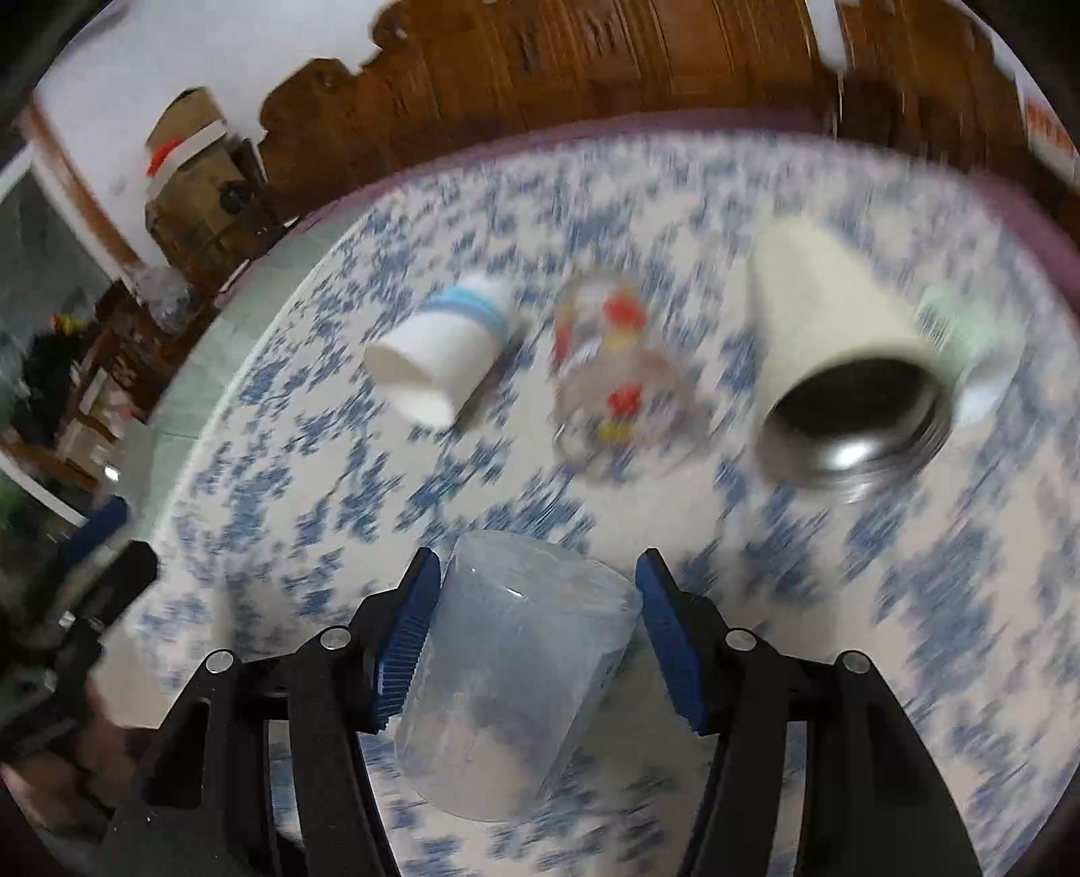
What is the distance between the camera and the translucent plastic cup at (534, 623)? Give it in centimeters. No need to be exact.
Roughly 10 centimeters.
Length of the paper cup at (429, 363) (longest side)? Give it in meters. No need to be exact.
Roughly 0.10 meters.
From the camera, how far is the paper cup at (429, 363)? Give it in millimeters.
Roughly 207 millimeters.
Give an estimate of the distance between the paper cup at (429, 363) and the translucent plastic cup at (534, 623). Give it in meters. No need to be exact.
Roughly 0.15 meters.
